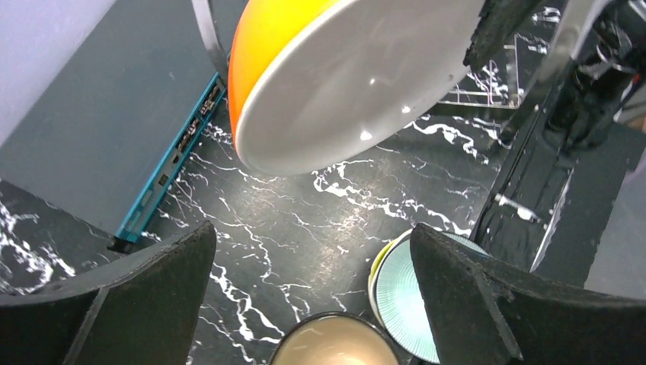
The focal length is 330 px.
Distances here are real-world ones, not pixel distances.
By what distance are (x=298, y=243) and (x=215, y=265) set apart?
0.118 metres

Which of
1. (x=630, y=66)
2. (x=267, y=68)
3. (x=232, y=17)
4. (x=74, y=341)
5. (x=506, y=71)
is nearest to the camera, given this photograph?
(x=74, y=341)

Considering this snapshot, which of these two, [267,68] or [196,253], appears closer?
[267,68]

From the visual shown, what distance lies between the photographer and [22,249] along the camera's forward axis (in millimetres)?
503

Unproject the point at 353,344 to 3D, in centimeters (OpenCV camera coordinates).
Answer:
(3.2, 13.7, 28.4)

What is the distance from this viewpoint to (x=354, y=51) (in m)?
0.094

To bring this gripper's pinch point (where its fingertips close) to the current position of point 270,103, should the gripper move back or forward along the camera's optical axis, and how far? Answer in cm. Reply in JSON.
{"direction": "back", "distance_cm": 5.0}

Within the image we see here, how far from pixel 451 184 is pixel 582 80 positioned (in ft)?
0.754

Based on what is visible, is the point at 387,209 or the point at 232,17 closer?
the point at 387,209

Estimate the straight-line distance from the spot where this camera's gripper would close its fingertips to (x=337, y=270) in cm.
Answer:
29.4

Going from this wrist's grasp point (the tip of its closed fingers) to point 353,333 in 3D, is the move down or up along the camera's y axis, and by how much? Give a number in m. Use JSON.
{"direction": "down", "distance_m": 0.112}

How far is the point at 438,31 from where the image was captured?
0.103 m

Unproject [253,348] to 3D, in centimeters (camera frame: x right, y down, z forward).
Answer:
(-7.9, 20.3, 40.7)

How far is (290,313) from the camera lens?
41.6cm

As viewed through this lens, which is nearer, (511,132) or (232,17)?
(511,132)

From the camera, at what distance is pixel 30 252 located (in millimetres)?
499

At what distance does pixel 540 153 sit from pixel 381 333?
345 mm

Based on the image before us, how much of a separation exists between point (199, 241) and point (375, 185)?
14.02 inches

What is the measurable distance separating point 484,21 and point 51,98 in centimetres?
67.8

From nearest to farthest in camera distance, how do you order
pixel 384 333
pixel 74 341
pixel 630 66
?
1. pixel 74 341
2. pixel 384 333
3. pixel 630 66

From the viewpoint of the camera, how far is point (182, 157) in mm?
512

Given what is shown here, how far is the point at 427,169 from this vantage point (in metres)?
0.458

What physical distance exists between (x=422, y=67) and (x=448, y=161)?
0.368 metres

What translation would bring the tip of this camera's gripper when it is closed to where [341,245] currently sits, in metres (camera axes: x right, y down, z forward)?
(0.035, 0.061, 0.288)

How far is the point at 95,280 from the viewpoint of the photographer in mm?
78

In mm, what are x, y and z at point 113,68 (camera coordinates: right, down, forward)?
(-346, -200, 554)

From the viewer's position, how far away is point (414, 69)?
0.118 metres
